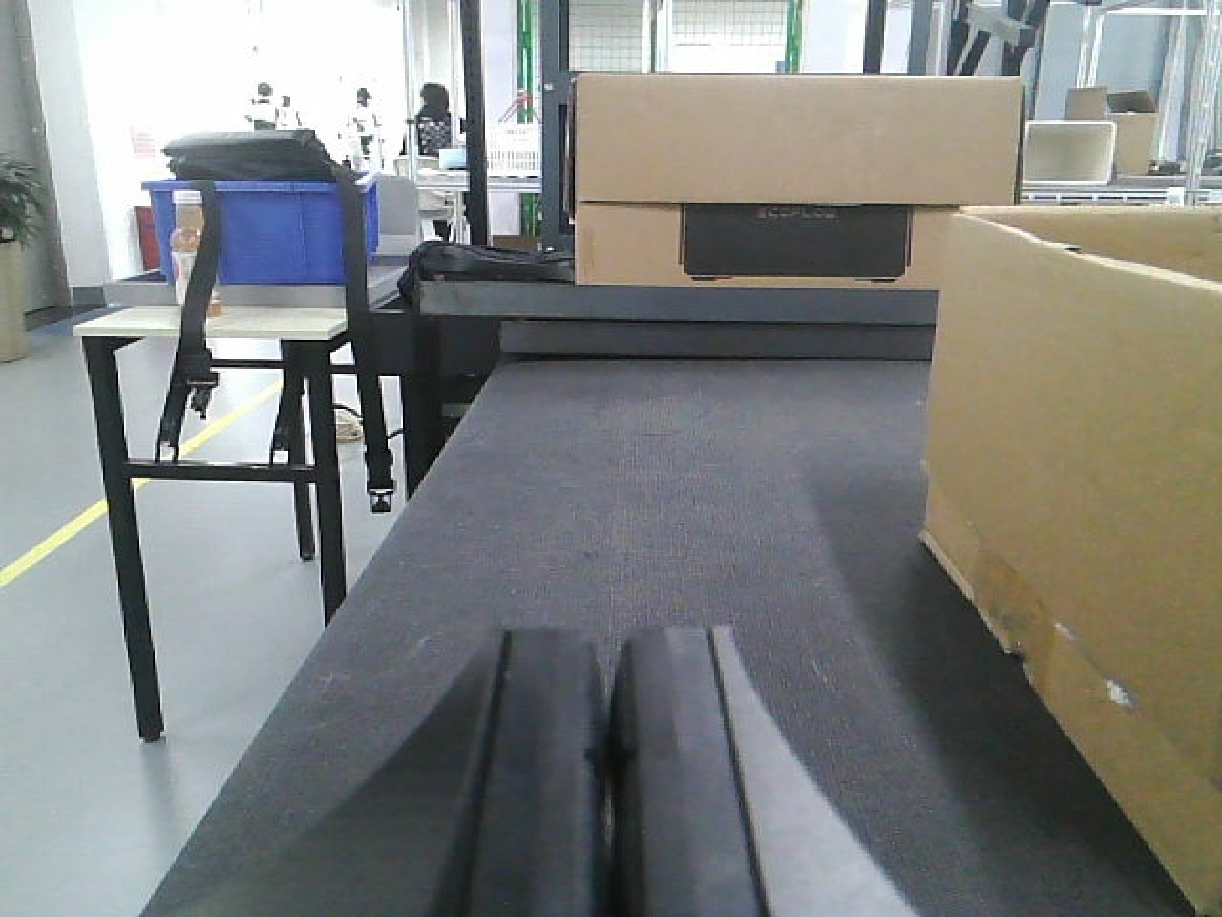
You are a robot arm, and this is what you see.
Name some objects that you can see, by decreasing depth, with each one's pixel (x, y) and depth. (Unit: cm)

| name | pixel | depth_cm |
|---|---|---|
| blue plastic crate | [273, 232] | 158.6 |
| black backpack | [294, 153] | 155.5 |
| plastic bottle | [186, 237] | 149.7 |
| small side table | [308, 339] | 144.5 |
| cardboard box | [737, 180] | 101.2 |
| cardboard box | [1075, 436] | 36.9 |

